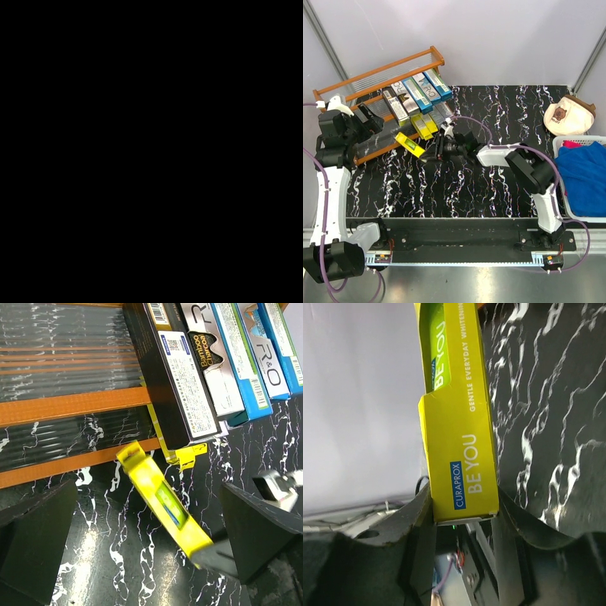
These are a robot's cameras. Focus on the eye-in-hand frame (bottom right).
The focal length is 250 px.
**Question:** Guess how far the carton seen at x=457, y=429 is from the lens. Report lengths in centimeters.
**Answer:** about 11.9 cm

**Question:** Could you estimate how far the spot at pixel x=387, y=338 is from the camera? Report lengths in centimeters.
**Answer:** about 49.7 cm

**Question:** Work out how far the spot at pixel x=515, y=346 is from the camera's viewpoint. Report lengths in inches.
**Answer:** about 9.7 in

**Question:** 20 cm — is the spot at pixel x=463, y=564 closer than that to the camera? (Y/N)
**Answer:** N

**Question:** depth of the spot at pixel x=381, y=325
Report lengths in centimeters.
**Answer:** about 47.8 cm

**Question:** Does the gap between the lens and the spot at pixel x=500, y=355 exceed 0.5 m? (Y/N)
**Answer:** N

